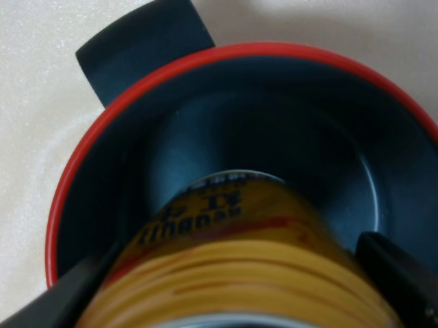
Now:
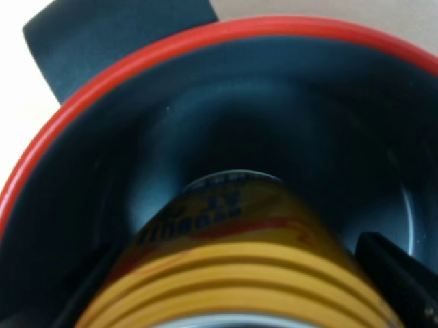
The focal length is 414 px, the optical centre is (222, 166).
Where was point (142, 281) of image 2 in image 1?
moved
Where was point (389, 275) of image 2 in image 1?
on the gripper
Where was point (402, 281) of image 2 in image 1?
on the gripper
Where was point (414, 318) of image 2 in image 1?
on the gripper
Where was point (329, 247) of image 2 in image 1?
on the gripper
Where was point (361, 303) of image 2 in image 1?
on the gripper
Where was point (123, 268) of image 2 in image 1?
on the gripper
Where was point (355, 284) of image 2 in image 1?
on the gripper
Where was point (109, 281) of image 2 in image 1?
on the gripper
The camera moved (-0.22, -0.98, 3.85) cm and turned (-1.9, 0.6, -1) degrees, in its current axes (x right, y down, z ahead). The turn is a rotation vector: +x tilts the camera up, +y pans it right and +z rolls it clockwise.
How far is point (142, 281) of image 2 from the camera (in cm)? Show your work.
In image 1: it moved, so can't triangulate
Depth by eye ~ 8.3 cm
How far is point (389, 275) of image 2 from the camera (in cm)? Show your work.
In image 1: it moves with the camera, so can't triangulate
Depth by eye ~ 9.4 cm
